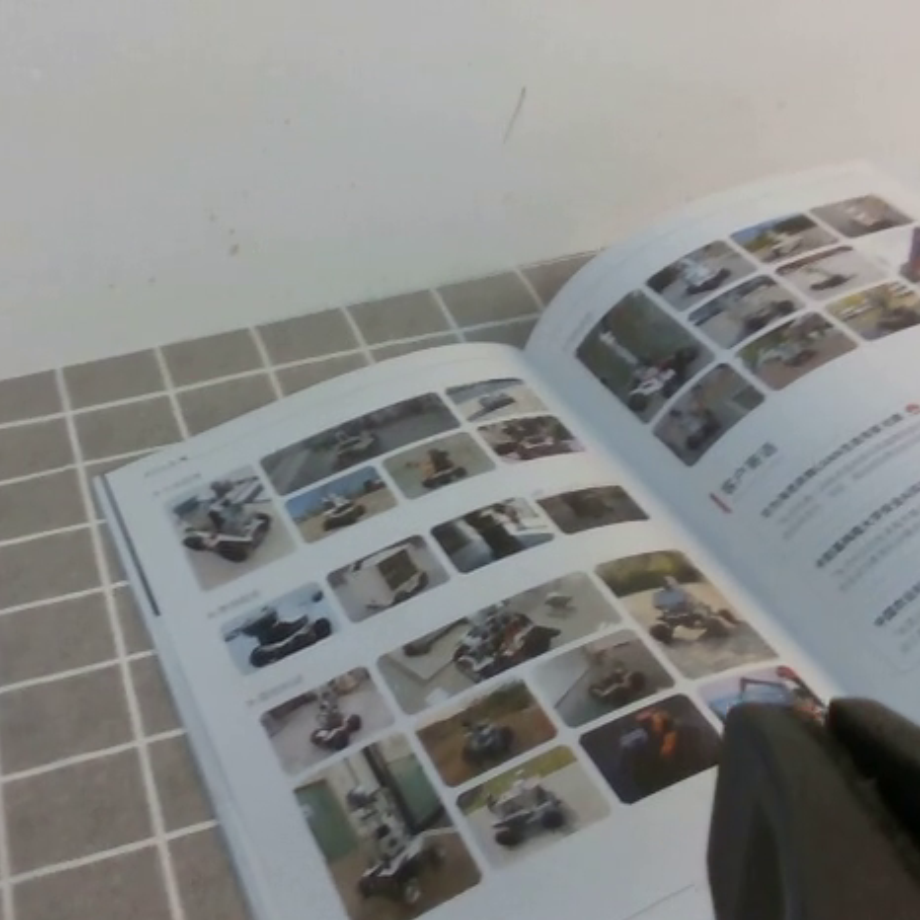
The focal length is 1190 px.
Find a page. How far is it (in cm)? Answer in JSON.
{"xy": [459, 672], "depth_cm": 42.8}
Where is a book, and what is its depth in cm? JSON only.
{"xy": [468, 591], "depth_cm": 45.6}
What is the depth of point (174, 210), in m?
0.57
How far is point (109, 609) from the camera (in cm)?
48.5
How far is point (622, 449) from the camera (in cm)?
53.2
